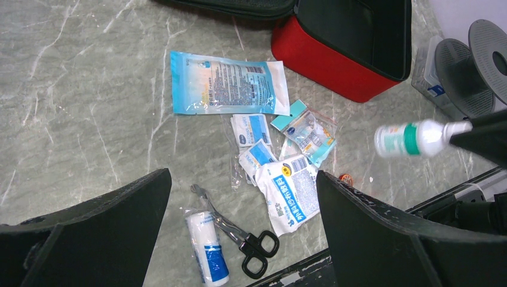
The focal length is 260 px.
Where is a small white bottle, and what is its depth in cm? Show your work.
Location: (421, 137)
Edge pixels: (423, 121), (423, 155)
Apparent size = 155 - 121 = 34 px
Physical size ≈ 4.1 cm
Distance = focal length * physical size / apparent size = 260 * 4.1 / 34 = 31.4 cm
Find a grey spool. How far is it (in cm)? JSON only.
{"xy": [472, 85], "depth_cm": 55.9}
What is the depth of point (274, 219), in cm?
34.4
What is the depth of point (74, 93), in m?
0.30
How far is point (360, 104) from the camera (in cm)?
48.6
